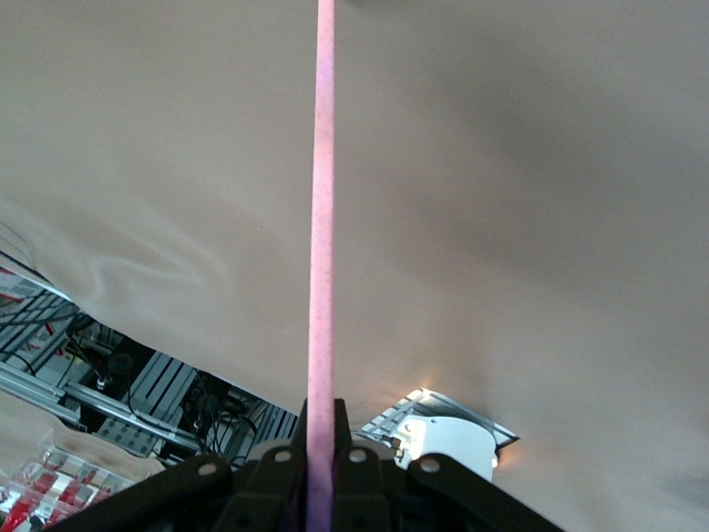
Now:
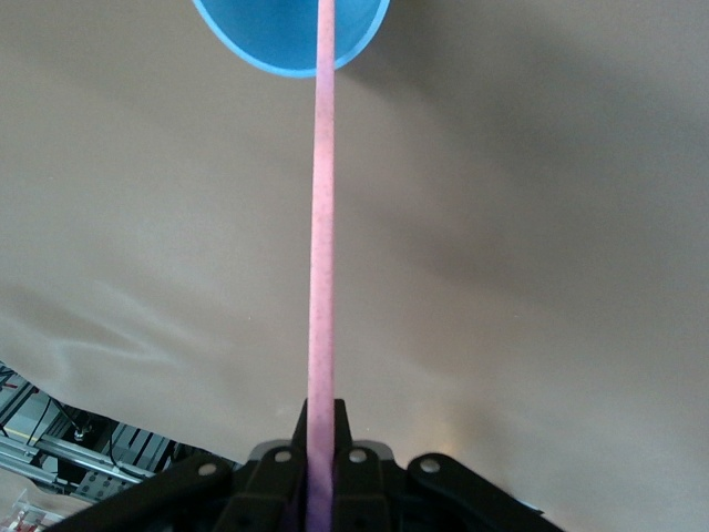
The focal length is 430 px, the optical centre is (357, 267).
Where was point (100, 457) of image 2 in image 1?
[119, 405]
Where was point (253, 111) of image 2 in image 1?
[269, 28]
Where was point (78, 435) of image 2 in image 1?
[100, 383]
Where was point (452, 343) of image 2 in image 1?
[430, 250]
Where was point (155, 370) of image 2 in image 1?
[177, 286]
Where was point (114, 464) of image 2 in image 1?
[132, 412]
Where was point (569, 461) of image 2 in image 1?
[539, 381]
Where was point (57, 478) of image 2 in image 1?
[80, 419]
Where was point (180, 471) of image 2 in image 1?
on the gripper
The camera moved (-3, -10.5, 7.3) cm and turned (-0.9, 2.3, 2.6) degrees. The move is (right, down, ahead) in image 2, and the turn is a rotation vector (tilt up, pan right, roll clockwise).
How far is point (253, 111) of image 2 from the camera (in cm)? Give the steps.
Match in image 1: (269, 28)
Lens distortion: small
With the camera's turn undone = (269, 28) rotated by (0.9, -2.3, -2.6) degrees = (239, 21)
Parallax in y = 21 - 111 = -90 px
Pixels from centre = 21 - 267 = -246 px
Depth = (focal length * move down - pixels from centre * move ahead) / parallax = (430 * (-10.5) - (-246) * 7.3) / (-90) = (-4515 - (-1795.8)) / (-90) = -2719.2 / (-90) = 30.2 cm
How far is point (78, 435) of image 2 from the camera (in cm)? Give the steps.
Match in image 1: (100, 383)
Lens distortion: small
With the camera's turn undone = (100, 383) rotated by (0.9, -2.3, -2.6) degrees = (83, 391)
Parallax in y = 391 - 435 = -44 px
Pixels from centre = 391 - 267 = 124 px
Depth = (focal length * move down - pixels from centre * move ahead) / parallax = (430 * (-10.5) - 124 * 7.3) / (-44) = (-4515 - 905.2) / (-44) = -5420.2 / (-44) = 123.2 cm
